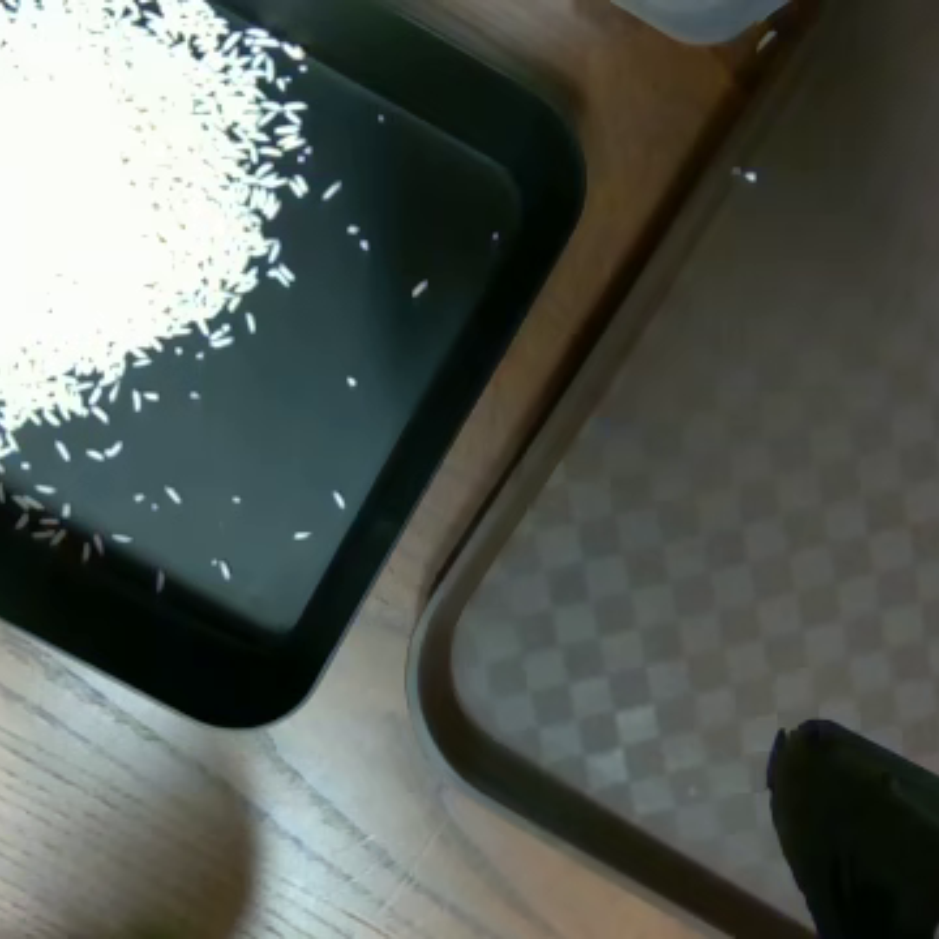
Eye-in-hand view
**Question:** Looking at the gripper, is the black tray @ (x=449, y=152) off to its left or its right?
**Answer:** Right

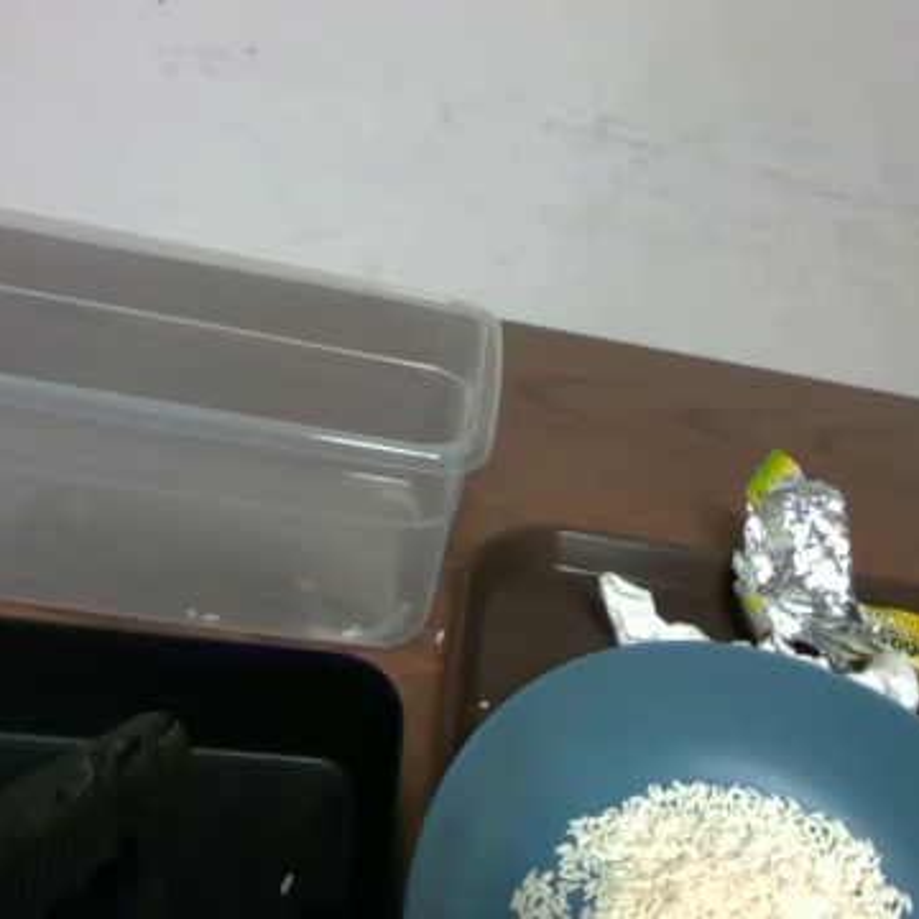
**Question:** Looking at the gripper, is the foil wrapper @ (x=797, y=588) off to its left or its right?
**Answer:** Right

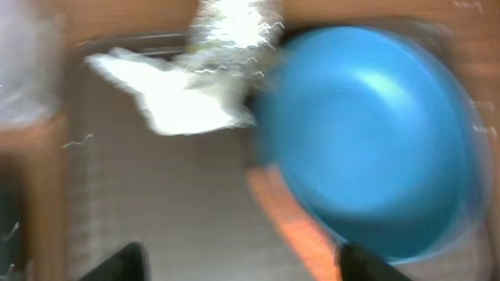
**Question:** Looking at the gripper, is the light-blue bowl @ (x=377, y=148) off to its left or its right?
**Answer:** Right

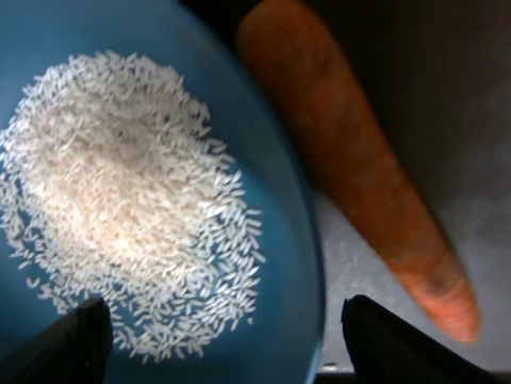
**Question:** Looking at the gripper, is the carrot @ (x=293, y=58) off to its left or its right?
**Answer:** Right

